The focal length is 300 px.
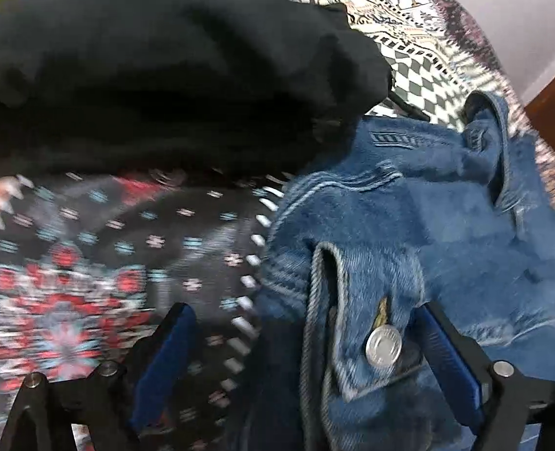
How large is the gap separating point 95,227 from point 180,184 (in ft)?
0.170

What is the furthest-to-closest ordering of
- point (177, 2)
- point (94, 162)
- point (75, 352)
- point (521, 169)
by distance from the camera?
point (521, 169) → point (94, 162) → point (75, 352) → point (177, 2)

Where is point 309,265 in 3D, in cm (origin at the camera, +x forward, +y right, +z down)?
(10.6, 1.2, 1.4)

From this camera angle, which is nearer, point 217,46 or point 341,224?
point 217,46

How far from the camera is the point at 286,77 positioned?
9.4 cm

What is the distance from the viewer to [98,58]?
8.1 centimetres

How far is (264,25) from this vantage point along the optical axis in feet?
0.278

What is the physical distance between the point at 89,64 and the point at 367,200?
13.0 cm

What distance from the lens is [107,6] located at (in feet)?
0.239

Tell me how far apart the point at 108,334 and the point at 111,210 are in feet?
0.204

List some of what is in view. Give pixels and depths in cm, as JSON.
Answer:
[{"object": "black garment", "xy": [148, 56], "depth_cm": 8.6}, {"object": "denim jacket", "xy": [475, 223], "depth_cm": 17.8}, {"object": "metal button", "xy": [384, 346], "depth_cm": 9.7}]

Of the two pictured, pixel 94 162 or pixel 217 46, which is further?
pixel 94 162

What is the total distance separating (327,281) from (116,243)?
0.334 feet

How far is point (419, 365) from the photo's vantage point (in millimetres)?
99

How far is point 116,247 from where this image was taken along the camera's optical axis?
132 mm

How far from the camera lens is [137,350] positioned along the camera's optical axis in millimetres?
78

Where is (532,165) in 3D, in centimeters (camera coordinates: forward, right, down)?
(23.5, 27.6, -6.7)

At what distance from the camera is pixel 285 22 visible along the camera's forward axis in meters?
0.087
